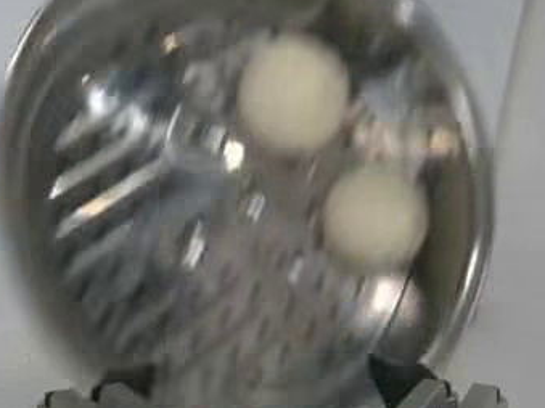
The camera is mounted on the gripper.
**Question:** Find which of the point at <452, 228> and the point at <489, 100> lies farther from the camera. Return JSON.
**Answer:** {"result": "point at <489, 100>"}

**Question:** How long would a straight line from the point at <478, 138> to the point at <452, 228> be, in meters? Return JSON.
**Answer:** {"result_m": 0.060}

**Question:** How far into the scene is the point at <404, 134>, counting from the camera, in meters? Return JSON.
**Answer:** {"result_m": 0.374}

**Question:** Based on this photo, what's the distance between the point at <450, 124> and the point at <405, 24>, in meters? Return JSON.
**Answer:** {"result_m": 0.070}

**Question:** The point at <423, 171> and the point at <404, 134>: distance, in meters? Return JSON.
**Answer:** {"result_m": 0.029}

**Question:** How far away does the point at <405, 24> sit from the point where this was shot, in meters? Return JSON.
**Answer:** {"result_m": 0.347}

